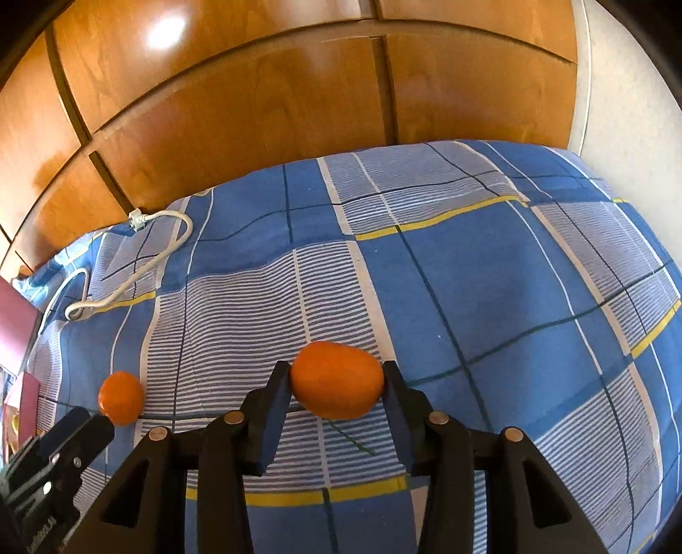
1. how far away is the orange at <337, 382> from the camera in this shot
About 9.2 cm.
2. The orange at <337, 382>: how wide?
About 3.7 cm.
